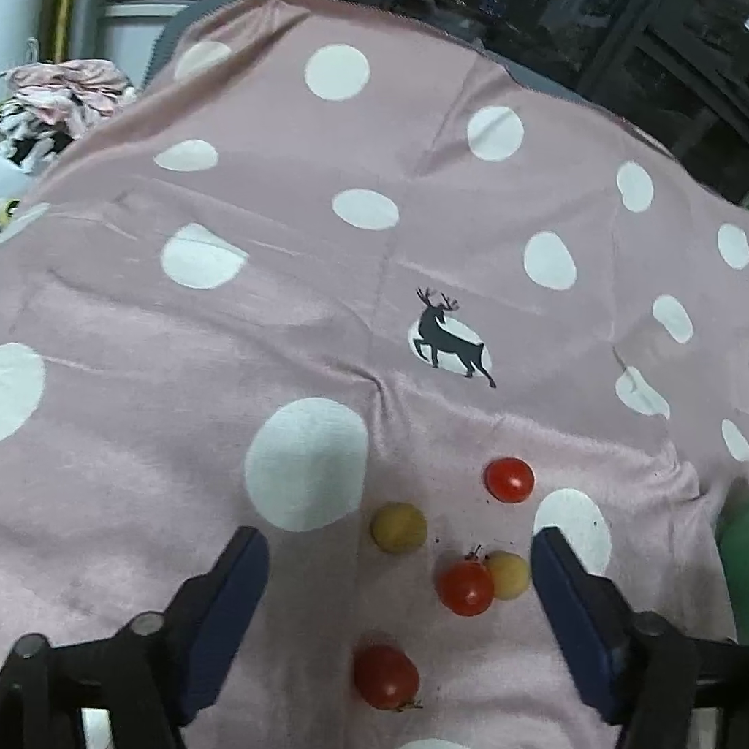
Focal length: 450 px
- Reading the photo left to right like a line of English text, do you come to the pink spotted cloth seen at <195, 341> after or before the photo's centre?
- before
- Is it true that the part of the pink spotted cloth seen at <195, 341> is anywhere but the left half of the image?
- no
